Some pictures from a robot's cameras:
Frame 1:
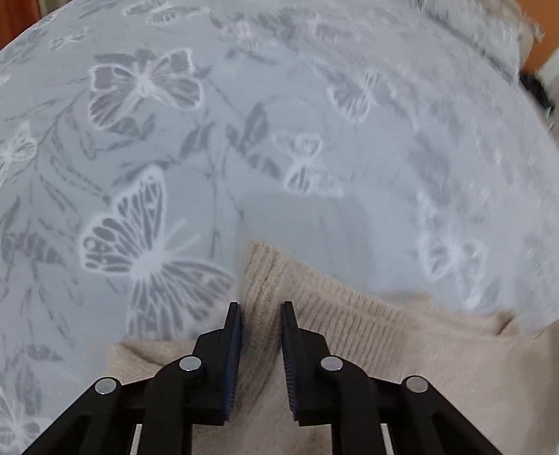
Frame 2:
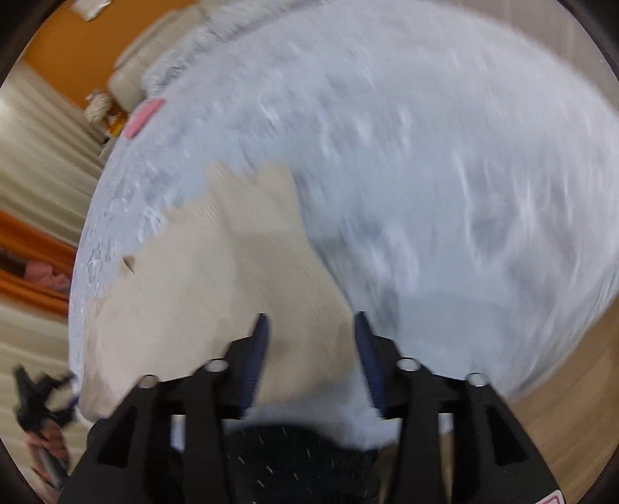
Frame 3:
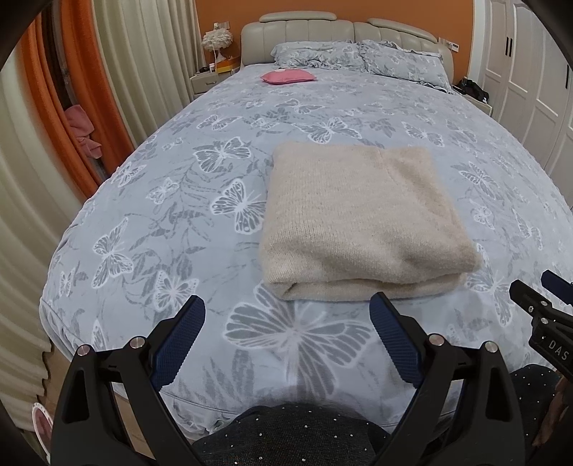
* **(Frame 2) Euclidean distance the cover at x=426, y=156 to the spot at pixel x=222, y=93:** 50.9cm.
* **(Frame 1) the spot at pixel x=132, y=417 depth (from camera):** 5.8cm.
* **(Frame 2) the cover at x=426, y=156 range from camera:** 20.4cm.
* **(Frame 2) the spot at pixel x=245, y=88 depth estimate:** 41.0cm.
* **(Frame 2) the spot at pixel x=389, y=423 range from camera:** 14.5cm.
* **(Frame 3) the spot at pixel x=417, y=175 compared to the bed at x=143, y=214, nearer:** The spot at pixel x=417, y=175.
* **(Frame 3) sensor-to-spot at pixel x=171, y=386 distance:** 17.2cm.
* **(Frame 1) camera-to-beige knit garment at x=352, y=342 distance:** 15.3cm.
